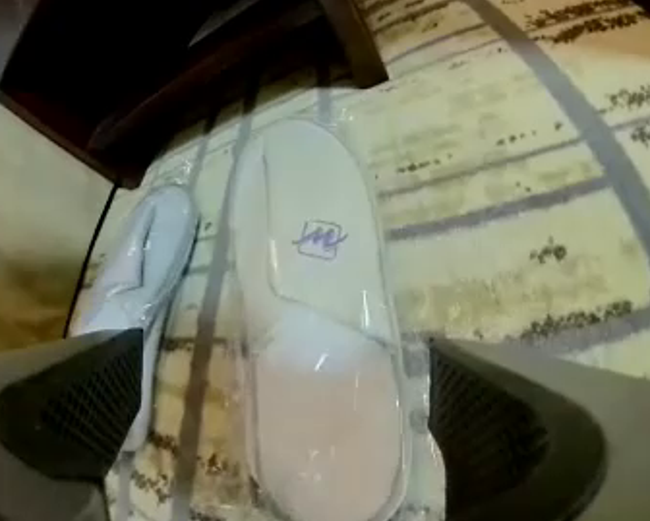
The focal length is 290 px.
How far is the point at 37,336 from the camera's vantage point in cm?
34.1

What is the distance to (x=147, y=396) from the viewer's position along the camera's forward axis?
250 mm

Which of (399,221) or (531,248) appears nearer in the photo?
(531,248)

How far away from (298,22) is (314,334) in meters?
0.28

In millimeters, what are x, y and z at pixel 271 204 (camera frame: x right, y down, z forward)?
(-38, -39, 203)

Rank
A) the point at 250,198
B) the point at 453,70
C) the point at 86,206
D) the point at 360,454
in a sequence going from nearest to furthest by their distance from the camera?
1. the point at 360,454
2. the point at 250,198
3. the point at 453,70
4. the point at 86,206

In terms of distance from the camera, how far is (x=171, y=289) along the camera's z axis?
0.28 meters

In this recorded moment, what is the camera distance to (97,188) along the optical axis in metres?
0.45

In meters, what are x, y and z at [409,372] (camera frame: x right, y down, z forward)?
(0.052, 0.070, 0.181)

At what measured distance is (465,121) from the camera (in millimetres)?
224

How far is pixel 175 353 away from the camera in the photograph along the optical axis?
27.1 centimetres

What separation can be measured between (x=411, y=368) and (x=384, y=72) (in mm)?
287

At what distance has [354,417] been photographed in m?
0.18

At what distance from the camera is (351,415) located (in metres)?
0.18

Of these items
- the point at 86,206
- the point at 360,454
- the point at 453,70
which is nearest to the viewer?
the point at 360,454

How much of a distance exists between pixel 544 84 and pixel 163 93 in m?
0.42

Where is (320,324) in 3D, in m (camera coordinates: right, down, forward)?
(-0.003, 0.039, 0.183)

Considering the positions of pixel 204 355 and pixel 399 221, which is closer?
pixel 399 221

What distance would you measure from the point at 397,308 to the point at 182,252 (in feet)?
0.71

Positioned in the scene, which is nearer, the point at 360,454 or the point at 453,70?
the point at 360,454

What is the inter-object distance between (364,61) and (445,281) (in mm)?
236

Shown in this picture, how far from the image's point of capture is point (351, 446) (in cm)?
17.5
